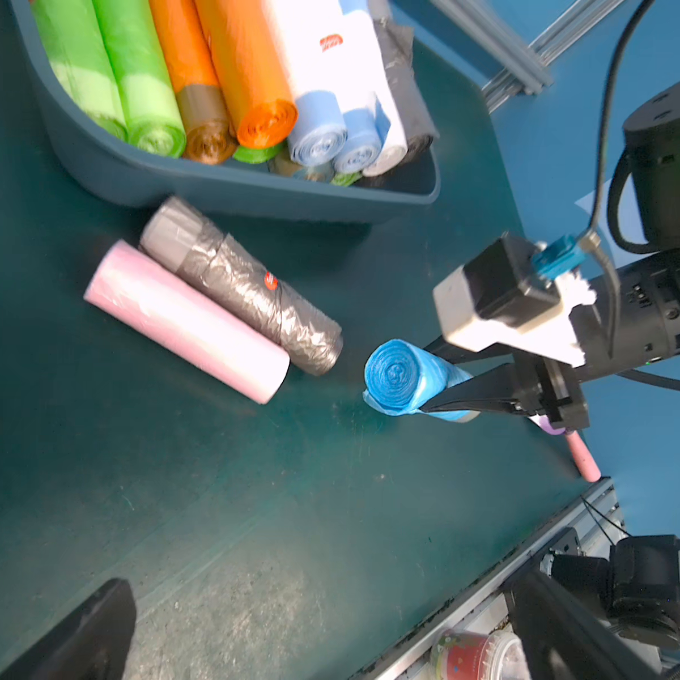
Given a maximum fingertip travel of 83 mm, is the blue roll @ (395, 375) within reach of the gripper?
Nope

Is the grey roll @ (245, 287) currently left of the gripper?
Yep

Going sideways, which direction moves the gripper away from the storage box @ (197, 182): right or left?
right

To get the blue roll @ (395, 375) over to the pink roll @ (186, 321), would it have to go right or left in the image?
left

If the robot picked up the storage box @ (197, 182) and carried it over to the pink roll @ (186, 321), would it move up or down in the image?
down

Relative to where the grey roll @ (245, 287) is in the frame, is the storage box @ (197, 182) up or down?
up

